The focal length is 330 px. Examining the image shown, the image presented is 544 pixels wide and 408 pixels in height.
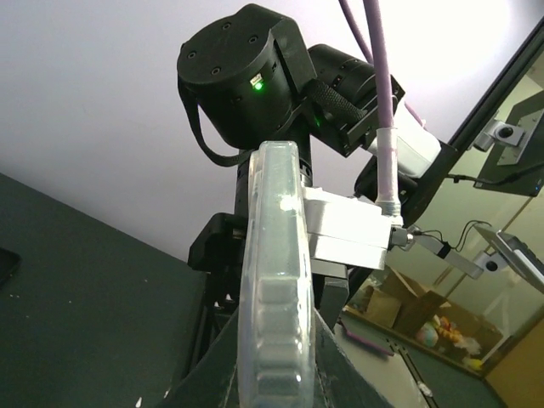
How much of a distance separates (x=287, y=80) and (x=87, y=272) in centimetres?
47.7

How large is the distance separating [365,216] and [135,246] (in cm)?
60.9

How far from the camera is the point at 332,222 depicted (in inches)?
5.34

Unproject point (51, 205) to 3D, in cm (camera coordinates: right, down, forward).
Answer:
(-41.8, -0.2, 62.3)

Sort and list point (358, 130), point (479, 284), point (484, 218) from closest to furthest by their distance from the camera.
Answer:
point (358, 130) → point (484, 218) → point (479, 284)

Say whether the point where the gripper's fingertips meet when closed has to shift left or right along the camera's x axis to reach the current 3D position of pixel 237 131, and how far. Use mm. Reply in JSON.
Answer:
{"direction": "left", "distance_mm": 22}

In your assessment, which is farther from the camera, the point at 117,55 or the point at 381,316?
the point at 381,316

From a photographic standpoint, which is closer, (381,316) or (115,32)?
(115,32)

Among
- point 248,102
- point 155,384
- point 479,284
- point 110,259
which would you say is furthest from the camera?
point 479,284

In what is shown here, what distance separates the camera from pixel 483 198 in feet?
8.420

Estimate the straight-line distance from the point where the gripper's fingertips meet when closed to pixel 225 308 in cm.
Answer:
11.6

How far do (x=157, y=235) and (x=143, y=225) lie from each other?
0.037 metres

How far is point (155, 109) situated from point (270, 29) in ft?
1.795

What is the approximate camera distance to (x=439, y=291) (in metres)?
2.895

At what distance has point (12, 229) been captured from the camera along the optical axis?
0.516 metres

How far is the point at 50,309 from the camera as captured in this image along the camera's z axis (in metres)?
0.434

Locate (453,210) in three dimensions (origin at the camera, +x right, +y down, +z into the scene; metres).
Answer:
(1.406, 0.032, 2.586)

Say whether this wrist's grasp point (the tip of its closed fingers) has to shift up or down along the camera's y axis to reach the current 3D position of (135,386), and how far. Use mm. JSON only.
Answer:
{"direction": "down", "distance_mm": 190}

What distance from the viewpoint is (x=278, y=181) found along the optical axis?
0.083m

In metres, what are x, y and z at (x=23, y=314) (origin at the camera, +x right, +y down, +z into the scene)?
(-0.310, 0.134, 0.409)

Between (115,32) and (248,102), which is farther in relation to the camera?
(115,32)

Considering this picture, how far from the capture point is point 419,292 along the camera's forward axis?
293.1cm

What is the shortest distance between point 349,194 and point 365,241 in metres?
0.630

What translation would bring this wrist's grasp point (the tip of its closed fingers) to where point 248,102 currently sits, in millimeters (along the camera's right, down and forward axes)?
(-14, -91, 92)

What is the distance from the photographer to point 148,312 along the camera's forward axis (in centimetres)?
52.8

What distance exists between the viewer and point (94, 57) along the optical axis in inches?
24.82

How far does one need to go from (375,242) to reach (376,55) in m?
0.090
